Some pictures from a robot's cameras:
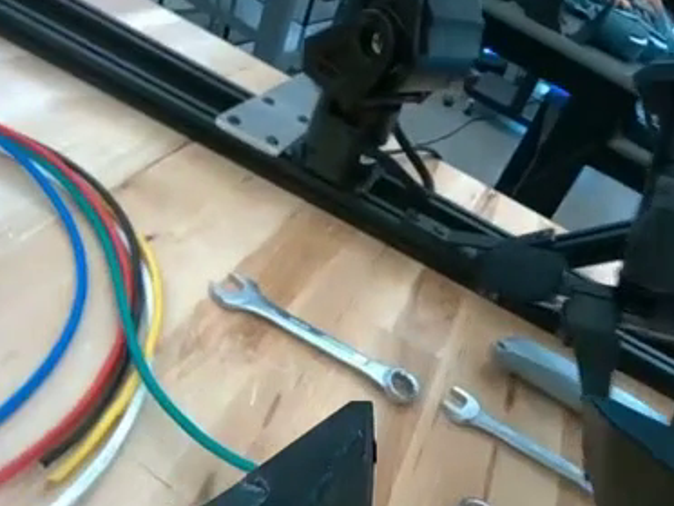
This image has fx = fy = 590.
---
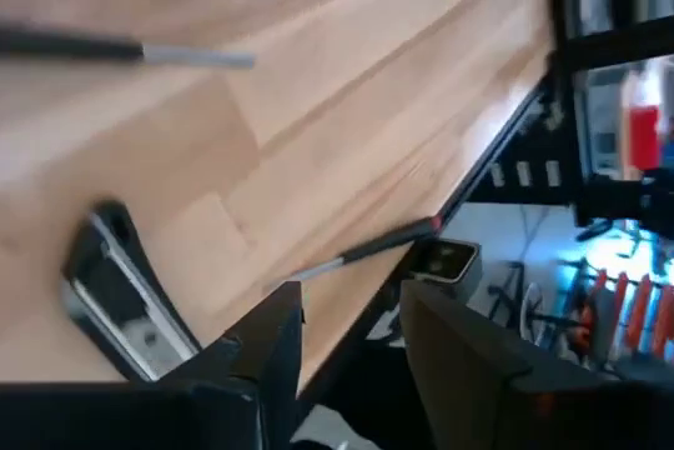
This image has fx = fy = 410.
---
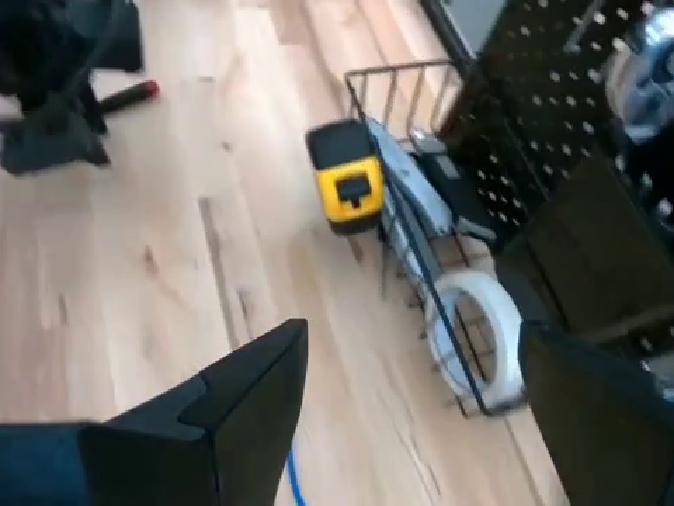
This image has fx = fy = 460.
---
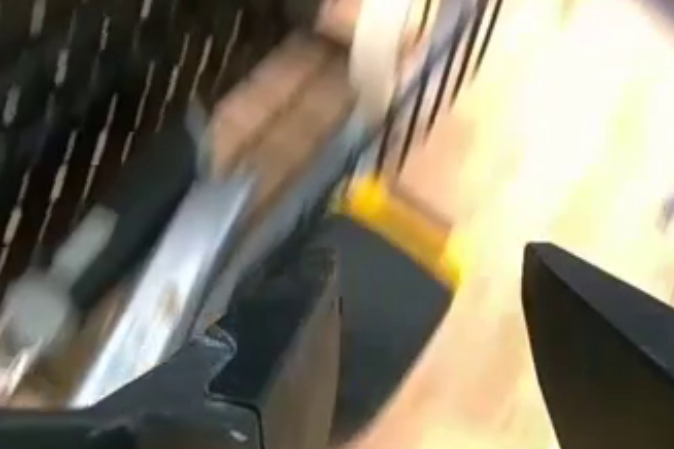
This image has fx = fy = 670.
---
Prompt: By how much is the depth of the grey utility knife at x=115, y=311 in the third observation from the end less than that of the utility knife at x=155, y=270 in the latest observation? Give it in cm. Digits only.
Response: 11.6

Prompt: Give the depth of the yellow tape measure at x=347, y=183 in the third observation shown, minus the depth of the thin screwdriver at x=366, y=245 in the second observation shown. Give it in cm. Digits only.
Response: 5.7

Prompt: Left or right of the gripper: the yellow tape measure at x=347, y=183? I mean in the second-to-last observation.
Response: left

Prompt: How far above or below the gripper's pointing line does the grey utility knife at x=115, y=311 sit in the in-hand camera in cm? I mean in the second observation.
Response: down: 2.7

